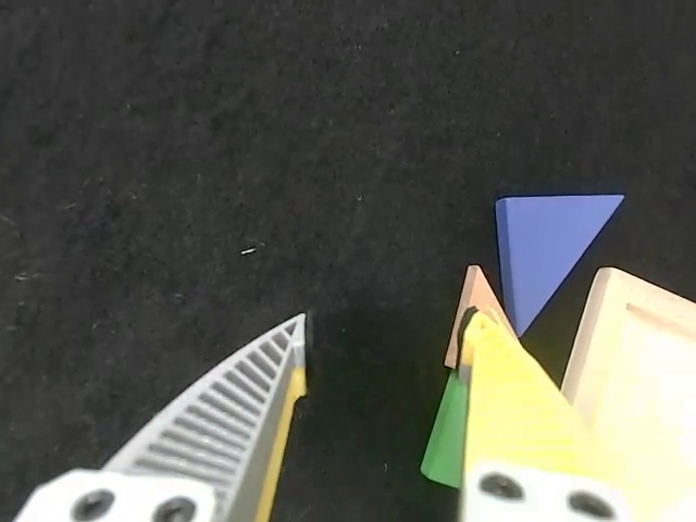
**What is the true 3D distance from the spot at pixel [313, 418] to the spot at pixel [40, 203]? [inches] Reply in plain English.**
~4.1 inches

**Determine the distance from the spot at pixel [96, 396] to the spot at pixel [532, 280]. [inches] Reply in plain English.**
Just about 5.6 inches.

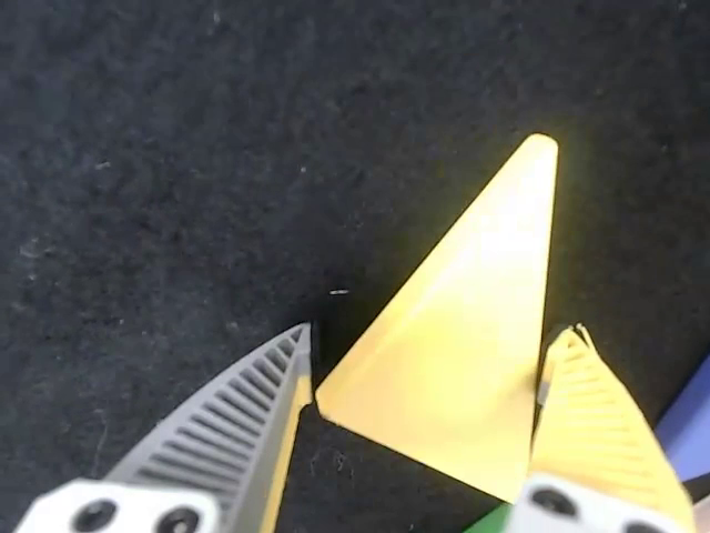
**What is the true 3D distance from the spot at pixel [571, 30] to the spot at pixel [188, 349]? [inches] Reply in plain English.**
~3.8 inches

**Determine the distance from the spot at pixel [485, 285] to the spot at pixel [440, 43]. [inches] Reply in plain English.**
Just about 1.8 inches.

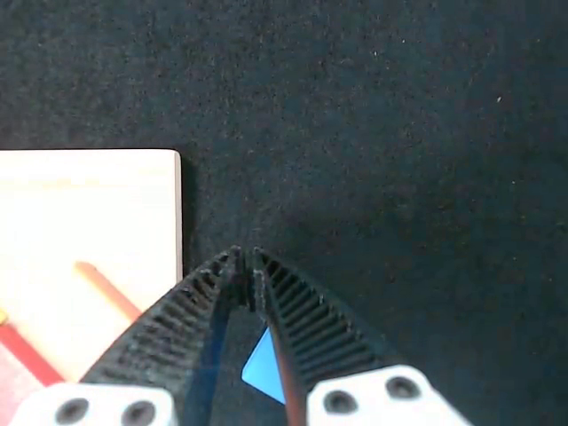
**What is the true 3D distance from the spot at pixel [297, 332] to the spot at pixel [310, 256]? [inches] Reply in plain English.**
~2.2 inches

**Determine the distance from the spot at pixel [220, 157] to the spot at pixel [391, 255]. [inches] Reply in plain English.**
Just about 2.9 inches.

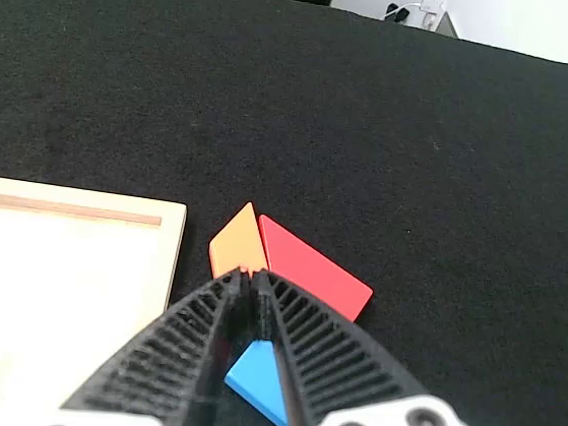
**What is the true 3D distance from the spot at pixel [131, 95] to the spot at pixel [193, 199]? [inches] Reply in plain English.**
~3.4 inches

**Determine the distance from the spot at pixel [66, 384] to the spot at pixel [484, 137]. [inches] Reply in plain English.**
Just about 11.1 inches.

